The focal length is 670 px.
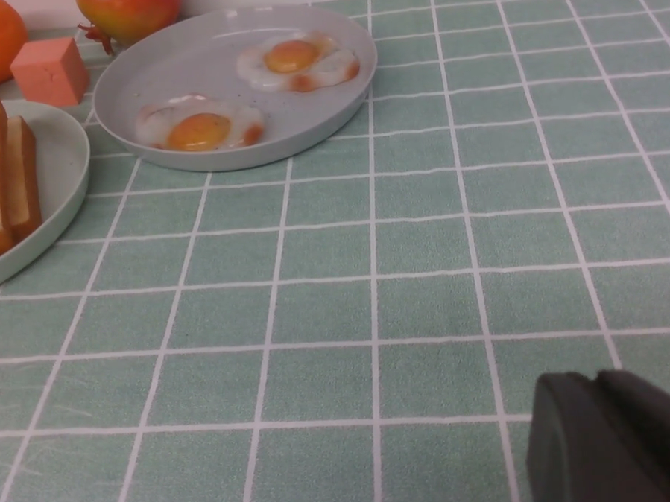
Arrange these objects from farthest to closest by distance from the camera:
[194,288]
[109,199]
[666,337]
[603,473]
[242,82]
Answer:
1. [242,82]
2. [109,199]
3. [194,288]
4. [666,337]
5. [603,473]

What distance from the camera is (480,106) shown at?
418 millimetres

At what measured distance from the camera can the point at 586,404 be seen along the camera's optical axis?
9.8 cm

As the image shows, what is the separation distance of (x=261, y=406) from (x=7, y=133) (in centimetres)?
24.0

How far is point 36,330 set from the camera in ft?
1.059

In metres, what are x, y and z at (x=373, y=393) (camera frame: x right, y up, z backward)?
(0.016, -0.058, -0.276)

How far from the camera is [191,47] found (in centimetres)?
50.9

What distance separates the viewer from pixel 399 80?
45.1cm

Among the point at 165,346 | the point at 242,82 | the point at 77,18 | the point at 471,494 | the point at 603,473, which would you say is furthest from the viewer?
the point at 77,18

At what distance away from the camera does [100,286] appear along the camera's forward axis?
13.39 inches

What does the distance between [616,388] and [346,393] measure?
0.184 meters

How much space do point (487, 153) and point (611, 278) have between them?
10.9 centimetres

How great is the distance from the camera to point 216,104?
43.9 centimetres

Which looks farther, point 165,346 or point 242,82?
point 242,82

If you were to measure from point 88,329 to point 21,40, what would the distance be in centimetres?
29.6

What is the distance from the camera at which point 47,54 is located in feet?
1.517

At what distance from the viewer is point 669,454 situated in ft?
0.287

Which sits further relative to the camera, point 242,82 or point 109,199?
point 242,82

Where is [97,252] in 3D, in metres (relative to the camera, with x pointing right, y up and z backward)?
(-0.128, -0.001, -0.360)

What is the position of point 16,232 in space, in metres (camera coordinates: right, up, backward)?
(-0.165, 0.009, -0.347)

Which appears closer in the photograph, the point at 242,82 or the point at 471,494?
the point at 471,494

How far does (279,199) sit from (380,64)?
151mm

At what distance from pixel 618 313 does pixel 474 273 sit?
6.3 cm
